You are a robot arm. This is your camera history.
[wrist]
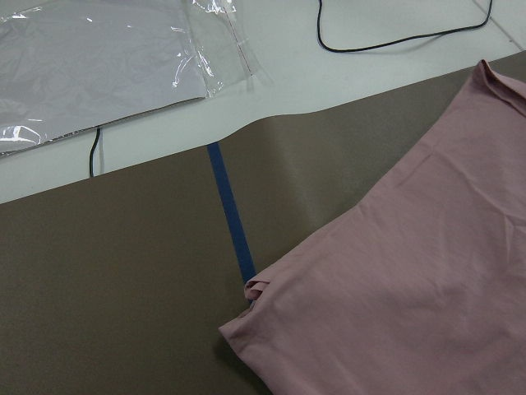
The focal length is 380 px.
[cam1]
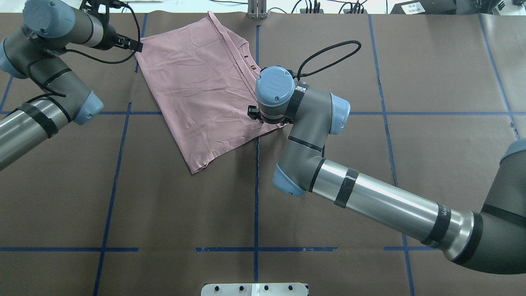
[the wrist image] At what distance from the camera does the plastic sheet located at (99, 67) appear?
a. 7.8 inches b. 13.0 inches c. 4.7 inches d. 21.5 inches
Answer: d.
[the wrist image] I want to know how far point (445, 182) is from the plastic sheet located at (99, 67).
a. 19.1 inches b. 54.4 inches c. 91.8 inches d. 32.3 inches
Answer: a.
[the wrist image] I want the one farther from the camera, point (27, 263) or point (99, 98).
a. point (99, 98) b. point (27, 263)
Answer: a.
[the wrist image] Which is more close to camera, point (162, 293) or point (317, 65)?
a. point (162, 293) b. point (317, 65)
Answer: a.
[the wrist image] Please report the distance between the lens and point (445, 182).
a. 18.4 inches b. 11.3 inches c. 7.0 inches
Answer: b.
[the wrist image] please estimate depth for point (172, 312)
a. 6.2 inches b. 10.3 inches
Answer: b.
